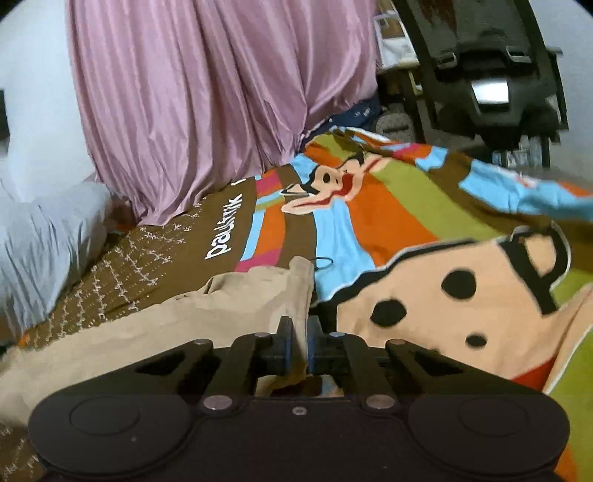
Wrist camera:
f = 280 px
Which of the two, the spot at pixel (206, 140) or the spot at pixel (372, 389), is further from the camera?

the spot at pixel (206, 140)

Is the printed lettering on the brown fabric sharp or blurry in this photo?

The lettering looks a little soft and is not perfectly crisp.

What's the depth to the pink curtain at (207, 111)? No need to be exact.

1084 mm

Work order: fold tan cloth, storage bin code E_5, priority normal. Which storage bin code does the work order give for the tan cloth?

The storage bin code is E_5.

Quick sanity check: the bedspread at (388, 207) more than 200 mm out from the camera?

yep

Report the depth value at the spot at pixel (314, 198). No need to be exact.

700 mm

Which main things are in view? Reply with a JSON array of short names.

["black gripper", "tan cloth", "cartoon-print fabric", "pinkish-purple curtain", "pale blue pillow-like item", "dark chair"]

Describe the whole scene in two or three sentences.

A black gripper reaches over a surface covered with a colorful cartoon-print fabric, with a tan cloth bunched up at its fingertips. Behind it hangs a shiny pinkish-purple curtain, with a pale blue pillow-like item on the left. A dark office-style chair stands in the background on the right.

